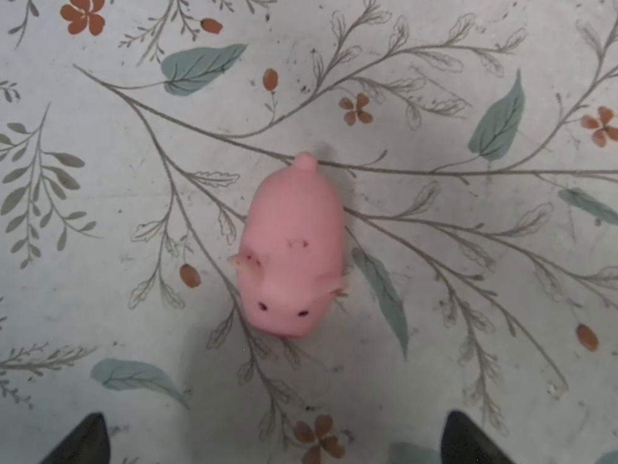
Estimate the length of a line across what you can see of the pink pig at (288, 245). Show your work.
Actual span ≈ 3.1 cm
Edge pixels: (238, 249), (347, 242)
Span in the image = √((347 - 238)² + (249 - 242)²) = 109 px
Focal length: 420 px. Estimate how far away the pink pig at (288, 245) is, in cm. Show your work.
Distance = focal length × actual span / span in the image = 420 × 3.1 / 109 = 11.9 cm
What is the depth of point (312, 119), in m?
0.15
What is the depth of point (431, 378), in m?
0.13
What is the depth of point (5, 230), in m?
0.14
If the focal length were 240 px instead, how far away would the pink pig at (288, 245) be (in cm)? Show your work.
Distance = focal length × actual span / span in the image = 240 × 3.1 / 109 = 6.8 cm
